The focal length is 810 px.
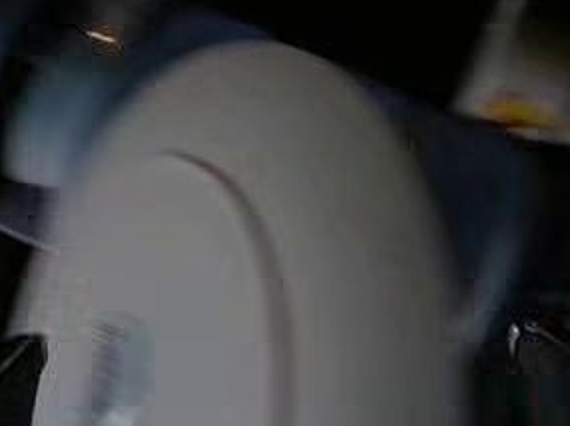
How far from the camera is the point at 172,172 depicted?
0.878ft

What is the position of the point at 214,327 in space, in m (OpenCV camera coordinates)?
(-0.020, 0.031, 0.215)

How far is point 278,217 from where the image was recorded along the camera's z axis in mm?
211

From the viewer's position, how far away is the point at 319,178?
0.687ft

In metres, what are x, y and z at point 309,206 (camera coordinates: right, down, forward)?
(0.006, -0.002, 0.207)

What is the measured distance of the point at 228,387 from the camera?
198 mm

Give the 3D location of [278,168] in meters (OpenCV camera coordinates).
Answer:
(-0.002, -0.013, 0.222)

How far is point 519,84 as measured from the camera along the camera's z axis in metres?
0.52

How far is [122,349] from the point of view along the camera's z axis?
0.832 ft

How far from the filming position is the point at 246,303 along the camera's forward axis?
20.6 cm

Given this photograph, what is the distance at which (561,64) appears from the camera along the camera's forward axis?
0.53m

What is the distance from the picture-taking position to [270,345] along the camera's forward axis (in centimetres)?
19.3
